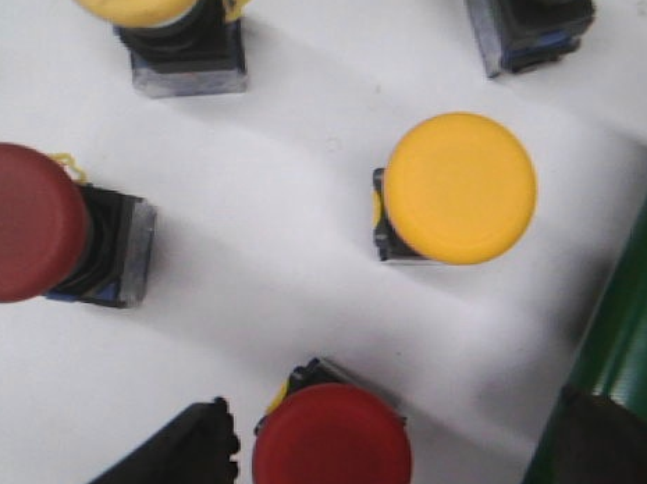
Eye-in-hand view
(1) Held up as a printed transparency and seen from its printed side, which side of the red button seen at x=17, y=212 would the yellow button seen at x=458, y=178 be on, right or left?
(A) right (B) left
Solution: (A)
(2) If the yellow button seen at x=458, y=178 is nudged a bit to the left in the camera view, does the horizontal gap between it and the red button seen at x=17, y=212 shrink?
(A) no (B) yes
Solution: (B)
